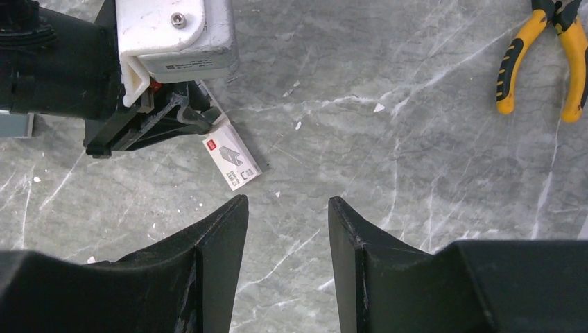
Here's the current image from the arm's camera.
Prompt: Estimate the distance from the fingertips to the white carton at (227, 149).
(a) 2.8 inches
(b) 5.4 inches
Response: b

